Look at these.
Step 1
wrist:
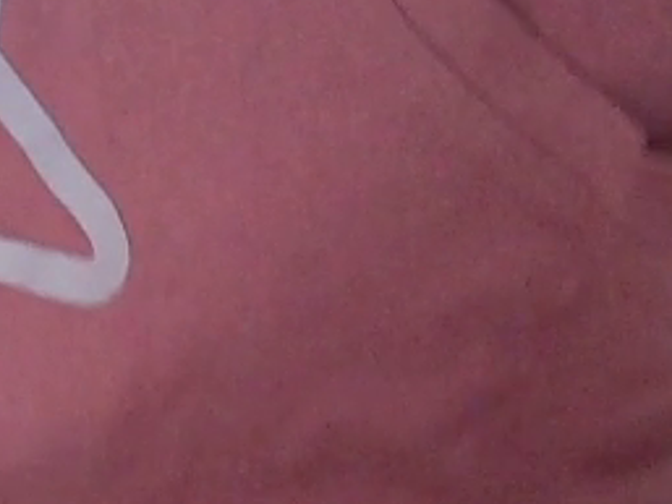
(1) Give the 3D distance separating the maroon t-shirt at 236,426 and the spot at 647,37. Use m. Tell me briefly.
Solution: It comes to 0.116 metres.
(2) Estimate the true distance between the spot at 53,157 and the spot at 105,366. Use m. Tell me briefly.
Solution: About 0.053 metres, straight-line.
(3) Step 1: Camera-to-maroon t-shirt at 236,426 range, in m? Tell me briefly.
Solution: Somewhere near 0.229 metres.
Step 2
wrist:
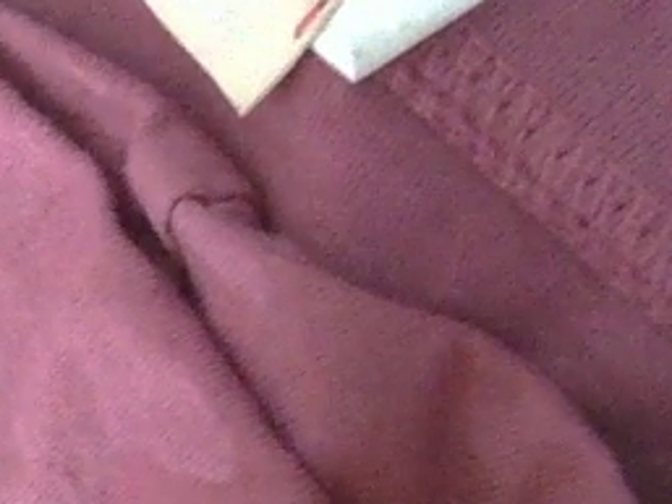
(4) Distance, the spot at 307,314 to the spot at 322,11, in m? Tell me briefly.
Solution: My estimate is 0.024 metres.
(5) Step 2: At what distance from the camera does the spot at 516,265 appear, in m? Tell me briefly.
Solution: Its depth is about 0.083 metres.
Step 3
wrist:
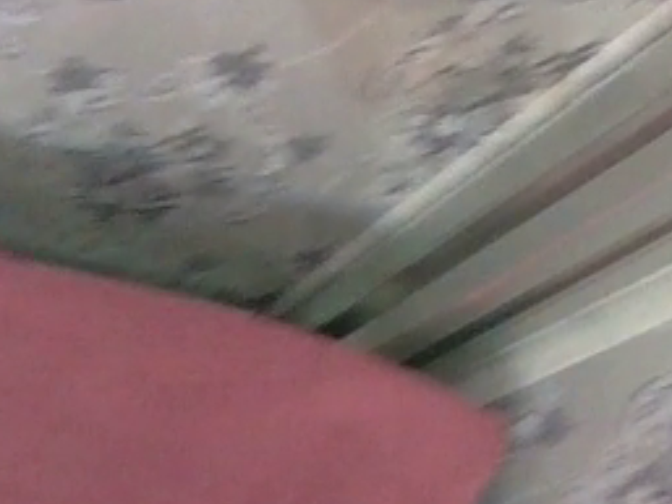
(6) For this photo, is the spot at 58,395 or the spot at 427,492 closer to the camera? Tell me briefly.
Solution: The spot at 58,395 is the nearer one.
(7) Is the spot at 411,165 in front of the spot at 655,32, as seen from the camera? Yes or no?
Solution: No
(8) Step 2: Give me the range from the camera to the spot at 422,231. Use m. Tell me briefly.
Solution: 0.086 metres or so.
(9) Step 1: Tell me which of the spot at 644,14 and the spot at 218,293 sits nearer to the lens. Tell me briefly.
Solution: That would be the spot at 644,14.
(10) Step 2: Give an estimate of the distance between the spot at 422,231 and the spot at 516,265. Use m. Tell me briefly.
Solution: roughly 0.008 metres
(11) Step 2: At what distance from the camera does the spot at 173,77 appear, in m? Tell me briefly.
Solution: Estimated at 0.095 metres.
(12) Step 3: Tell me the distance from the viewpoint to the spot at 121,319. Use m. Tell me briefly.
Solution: 0.222 metres from the camera.
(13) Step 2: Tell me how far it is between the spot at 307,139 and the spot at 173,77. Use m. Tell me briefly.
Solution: roughly 0.015 metres
